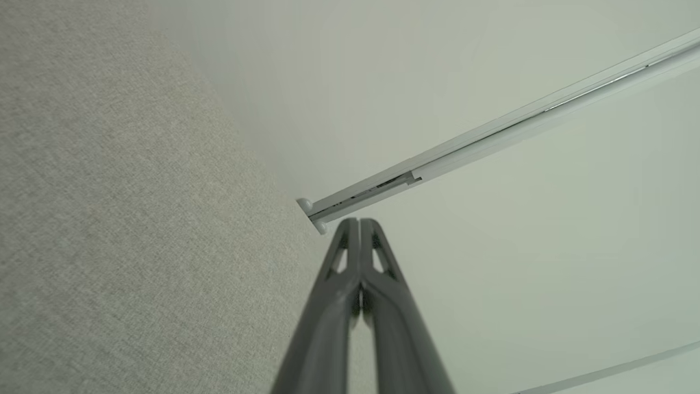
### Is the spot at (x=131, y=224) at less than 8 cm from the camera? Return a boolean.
False

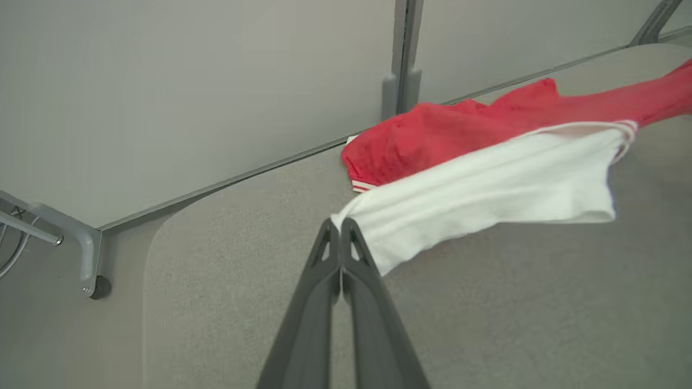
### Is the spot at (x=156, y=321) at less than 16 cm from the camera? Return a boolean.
False

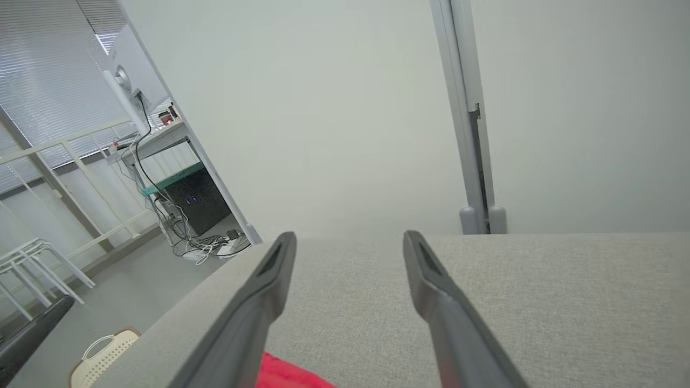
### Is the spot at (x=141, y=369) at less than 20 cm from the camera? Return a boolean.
False

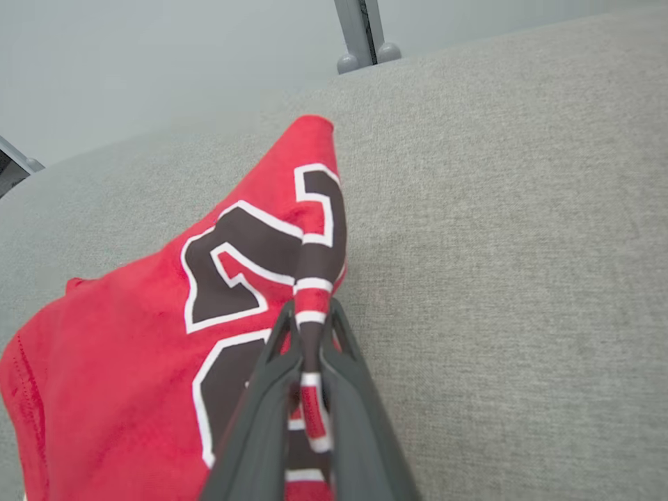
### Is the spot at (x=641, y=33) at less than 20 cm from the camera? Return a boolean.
False

